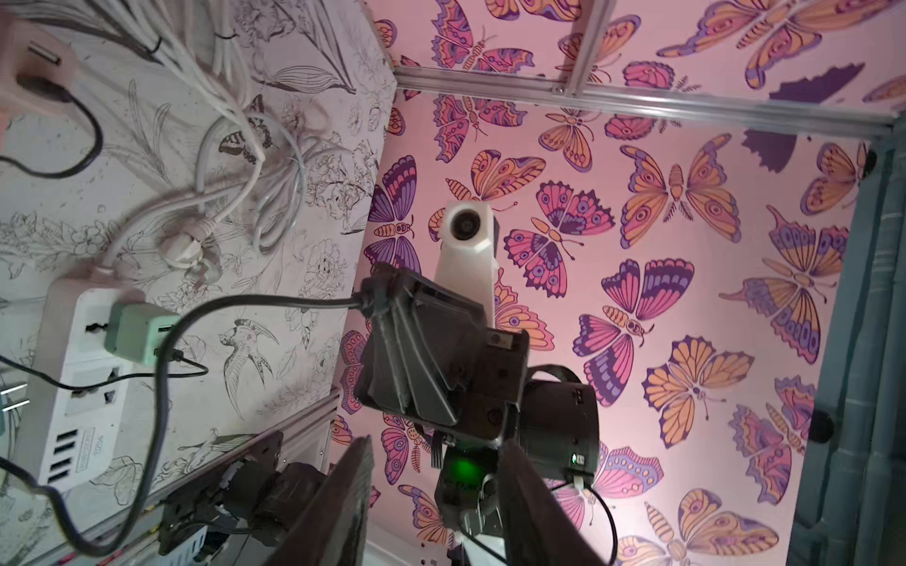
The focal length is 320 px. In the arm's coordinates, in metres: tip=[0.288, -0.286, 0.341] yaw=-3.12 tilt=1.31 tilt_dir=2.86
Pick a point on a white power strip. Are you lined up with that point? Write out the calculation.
White power strip: pixel (71, 421)
Where the gripper would land if it went straight down: left of the picture
Offset right in the picture ≈ -0.008 m (measured parallel to the ground, though from here the point appears right of the landing spot)
Offset up in the picture ≈ -0.147 m
Picture right, in the arm's axes = (cos(yaw), sin(yaw)) = (cos(-3.12), sin(-3.12)) = (-1.000, -0.022)
Picture up, in the arm's axes = (-sin(yaw), cos(yaw)) = (0.022, -1.000)
Move = offset right · picture right + offset up · picture up = -0.008 · (-1.000, -0.022) + (-0.147) · (0.022, -1.000) = (0.005, 0.147) m
New position = tip + move = (0.288, -0.286) + (0.005, 0.147) = (0.293, -0.139) m
Length of the move = √(0.005² + 0.147²) = 0.147 m
Lined up (within 0.02 m)? 0.147 ≥ 0.02, so no
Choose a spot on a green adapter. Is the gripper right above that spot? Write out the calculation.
Green adapter: pixel (139, 325)
Where the gripper would land if it went straight down: left of the picture
Offset right in the picture ≈ 0.055 m
Offset up in the picture ≈ -0.098 m
Picture right, in the arm's axes = (cos(yaw), sin(yaw)) = (cos(-3.12), sin(-3.12)) = (-1.000, -0.022)
Picture up, in the arm's axes = (-sin(yaw), cos(yaw)) = (0.022, -1.000)
Move = offset right · picture right + offset up · picture up = 0.055 · (-1.000, -0.022) + (-0.098) · (0.022, -1.000) = (-0.057, 0.097) m
New position = tip + move = (0.288, -0.286) + (-0.057, 0.097) = (0.231, -0.189) m
Length of the move = √((-0.057)² + 0.097²) = 0.113 m
Lined up (within 0.02 m)? 0.113 ≥ 0.02, so no
